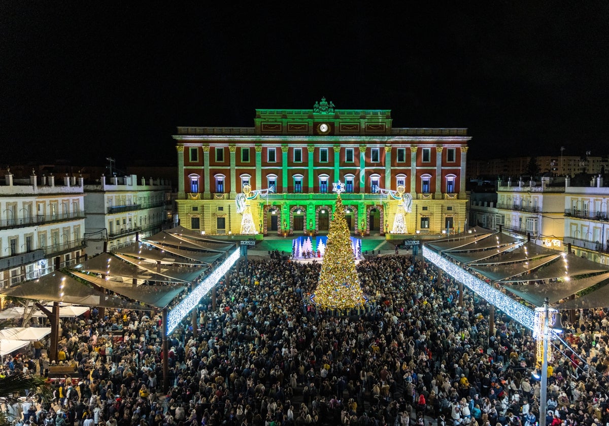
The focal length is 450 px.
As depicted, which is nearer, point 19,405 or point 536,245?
point 19,405

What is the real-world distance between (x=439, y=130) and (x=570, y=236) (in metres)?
17.2

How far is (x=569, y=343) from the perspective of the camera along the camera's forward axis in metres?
15.9

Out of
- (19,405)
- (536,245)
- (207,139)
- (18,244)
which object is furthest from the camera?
(207,139)

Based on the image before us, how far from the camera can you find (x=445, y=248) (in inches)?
990

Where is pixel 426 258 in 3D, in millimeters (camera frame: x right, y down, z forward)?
(7747, 2883, 28281)

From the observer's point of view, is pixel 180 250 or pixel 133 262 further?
pixel 180 250

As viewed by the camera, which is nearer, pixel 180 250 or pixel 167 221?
pixel 180 250

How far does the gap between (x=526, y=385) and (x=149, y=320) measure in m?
14.5

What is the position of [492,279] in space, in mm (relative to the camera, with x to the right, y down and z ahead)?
(7292, 2595, 17328)

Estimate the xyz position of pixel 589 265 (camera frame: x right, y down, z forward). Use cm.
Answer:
(1087, 202, 1700)

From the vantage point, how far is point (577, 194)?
35031mm

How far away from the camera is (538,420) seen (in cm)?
1143

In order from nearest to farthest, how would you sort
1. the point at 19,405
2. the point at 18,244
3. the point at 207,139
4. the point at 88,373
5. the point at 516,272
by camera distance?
the point at 19,405, the point at 88,373, the point at 516,272, the point at 18,244, the point at 207,139

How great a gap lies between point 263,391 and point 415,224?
37495mm

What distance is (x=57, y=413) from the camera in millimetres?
11781

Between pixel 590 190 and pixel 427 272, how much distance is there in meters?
15.5

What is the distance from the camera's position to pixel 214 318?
18.8 metres

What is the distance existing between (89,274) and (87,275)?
0.29 meters

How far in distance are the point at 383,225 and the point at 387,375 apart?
34.3m

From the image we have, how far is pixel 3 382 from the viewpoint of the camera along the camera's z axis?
5820 mm

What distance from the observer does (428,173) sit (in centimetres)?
4803

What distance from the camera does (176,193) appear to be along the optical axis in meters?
58.4
